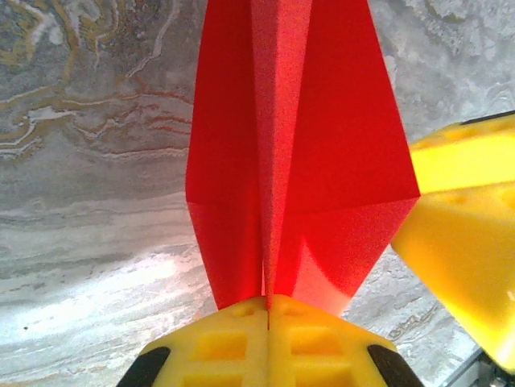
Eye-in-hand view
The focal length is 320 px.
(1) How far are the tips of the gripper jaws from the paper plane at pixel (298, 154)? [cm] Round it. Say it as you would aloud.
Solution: five centimetres
